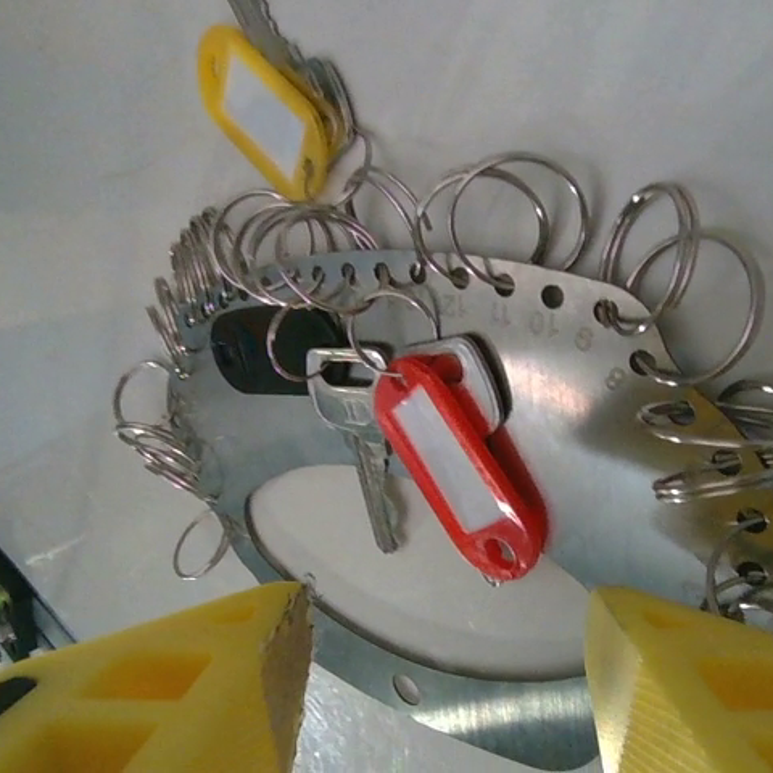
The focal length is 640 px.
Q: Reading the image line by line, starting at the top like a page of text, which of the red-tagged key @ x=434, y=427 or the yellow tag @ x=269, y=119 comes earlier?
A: the yellow tag
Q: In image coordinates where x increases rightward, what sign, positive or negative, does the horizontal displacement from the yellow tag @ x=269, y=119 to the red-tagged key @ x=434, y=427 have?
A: positive
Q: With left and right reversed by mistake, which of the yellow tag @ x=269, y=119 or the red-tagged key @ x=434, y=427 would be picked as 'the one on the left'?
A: the red-tagged key
